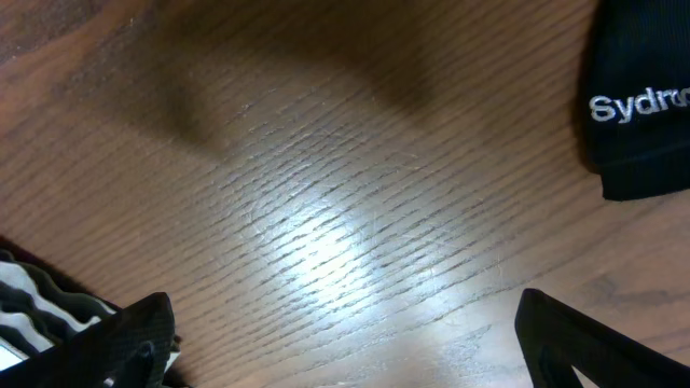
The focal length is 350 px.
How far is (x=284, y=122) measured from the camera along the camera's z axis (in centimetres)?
12.7

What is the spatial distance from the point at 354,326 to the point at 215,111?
11.3cm

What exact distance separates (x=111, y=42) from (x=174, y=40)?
0.021 meters

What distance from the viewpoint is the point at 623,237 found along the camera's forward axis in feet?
0.489

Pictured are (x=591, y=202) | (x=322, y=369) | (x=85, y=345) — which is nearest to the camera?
(x=85, y=345)

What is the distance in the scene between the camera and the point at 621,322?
168mm

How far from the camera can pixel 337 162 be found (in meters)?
0.133

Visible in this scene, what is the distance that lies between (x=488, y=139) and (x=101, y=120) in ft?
0.467

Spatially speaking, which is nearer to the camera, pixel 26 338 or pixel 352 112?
pixel 352 112

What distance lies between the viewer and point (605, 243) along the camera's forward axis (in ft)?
0.492

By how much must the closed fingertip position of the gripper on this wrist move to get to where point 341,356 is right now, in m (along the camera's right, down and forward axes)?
(0.000, 0.046, 0.078)

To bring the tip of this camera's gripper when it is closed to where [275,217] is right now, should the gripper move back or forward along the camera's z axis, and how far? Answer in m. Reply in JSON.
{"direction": "forward", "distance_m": 0.047}

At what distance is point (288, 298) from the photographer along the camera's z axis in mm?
158

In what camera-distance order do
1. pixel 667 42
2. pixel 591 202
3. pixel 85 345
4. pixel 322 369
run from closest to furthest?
pixel 85 345 < pixel 667 42 < pixel 591 202 < pixel 322 369

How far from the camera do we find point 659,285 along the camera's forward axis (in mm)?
159

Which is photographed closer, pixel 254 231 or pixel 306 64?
pixel 306 64

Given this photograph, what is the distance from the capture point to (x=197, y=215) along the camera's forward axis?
0.141 meters

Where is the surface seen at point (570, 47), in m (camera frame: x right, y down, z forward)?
(0.078, -0.050, 0.119)

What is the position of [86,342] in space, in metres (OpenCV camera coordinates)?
(-0.048, 0.028, 0.066)

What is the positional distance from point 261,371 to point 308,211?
3.68 inches

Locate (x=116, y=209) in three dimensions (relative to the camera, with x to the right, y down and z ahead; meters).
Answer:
(-0.090, 0.007, 0.139)

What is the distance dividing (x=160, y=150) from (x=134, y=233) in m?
0.040

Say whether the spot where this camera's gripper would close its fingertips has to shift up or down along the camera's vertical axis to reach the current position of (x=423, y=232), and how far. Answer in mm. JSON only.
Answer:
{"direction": "up", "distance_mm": 18}

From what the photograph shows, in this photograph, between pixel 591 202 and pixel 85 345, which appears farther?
pixel 591 202

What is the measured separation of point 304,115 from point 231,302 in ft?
0.300

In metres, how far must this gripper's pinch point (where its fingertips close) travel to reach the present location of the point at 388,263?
0.061

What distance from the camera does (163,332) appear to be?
0.091 m
